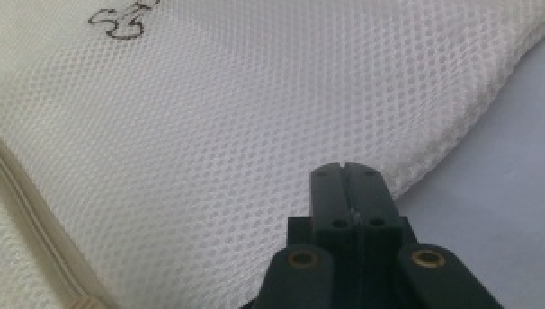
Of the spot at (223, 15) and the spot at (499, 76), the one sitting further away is the spot at (223, 15).
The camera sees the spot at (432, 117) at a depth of 117 mm.
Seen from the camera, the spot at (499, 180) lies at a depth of 119 mm.
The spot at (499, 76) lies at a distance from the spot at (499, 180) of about 34 mm.
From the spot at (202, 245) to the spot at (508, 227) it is 93 mm.
